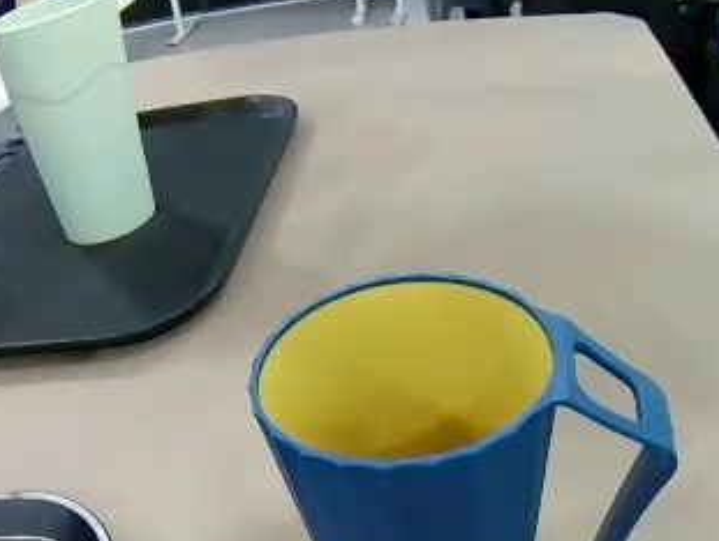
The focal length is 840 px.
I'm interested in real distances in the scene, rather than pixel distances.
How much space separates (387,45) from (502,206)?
0.385m

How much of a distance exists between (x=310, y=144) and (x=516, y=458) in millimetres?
481

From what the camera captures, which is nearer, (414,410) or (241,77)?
(414,410)

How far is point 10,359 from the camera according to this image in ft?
1.485

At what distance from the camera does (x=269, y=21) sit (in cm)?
417.5

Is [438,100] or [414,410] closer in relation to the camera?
[414,410]

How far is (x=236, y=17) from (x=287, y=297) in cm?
421.8

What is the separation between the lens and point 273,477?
1.120 ft

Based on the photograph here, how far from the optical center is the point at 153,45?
13.976ft

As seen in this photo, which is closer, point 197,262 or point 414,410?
point 414,410

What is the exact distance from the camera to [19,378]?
17.20 inches

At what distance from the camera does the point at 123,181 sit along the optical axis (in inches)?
21.27

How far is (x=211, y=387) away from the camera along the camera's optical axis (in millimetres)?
402

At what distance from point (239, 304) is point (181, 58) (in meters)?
0.537

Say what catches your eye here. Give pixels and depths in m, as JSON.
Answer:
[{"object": "mug", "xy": [456, 477], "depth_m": 0.181}]

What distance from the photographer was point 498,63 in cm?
74.7

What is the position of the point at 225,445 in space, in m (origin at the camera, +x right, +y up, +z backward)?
(-0.060, -0.076, -0.363)

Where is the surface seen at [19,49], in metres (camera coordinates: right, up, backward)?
(-0.206, 0.137, -0.468)
